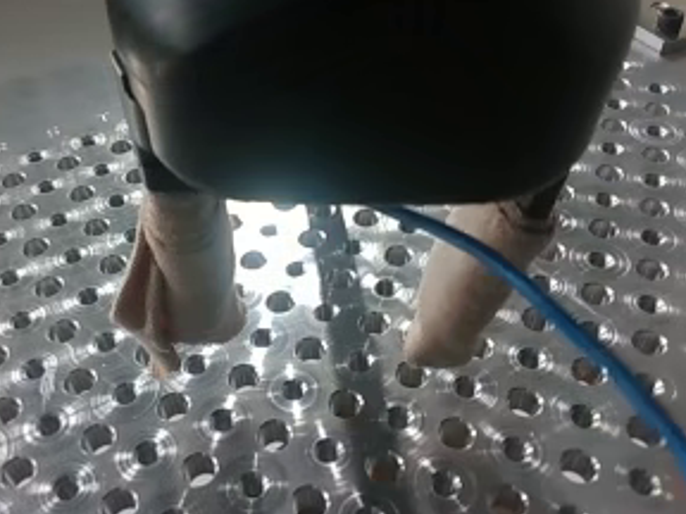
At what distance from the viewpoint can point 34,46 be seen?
0.328 metres

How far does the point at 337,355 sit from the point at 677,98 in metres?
0.173

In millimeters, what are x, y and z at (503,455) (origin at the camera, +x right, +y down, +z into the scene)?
(38, 47, 174)

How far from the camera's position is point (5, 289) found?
217 millimetres

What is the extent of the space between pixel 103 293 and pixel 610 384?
0.144 m

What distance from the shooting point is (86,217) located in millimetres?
240

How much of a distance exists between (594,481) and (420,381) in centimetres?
4.7

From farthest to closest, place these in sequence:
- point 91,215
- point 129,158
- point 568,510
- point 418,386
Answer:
point 129,158 → point 91,215 → point 418,386 → point 568,510

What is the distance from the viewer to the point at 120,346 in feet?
0.656

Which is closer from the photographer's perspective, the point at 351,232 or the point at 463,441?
the point at 463,441

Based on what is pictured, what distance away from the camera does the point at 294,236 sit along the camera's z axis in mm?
231

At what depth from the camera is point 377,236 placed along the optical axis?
230 millimetres

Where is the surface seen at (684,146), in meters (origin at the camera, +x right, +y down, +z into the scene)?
(0.116, -0.038, 0.259)

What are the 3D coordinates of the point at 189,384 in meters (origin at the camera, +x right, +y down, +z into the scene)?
(-0.041, 0.034, 0.190)

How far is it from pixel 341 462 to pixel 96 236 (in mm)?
115

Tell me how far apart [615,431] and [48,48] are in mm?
284

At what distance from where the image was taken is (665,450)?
17.5cm

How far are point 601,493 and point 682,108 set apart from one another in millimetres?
165

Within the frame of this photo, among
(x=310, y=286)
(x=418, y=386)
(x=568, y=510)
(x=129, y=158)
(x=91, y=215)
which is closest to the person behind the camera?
(x=568, y=510)

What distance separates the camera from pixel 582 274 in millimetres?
216

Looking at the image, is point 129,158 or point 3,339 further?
point 129,158

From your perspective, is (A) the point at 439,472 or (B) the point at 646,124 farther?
(B) the point at 646,124

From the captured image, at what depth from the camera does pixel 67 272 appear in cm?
22.2
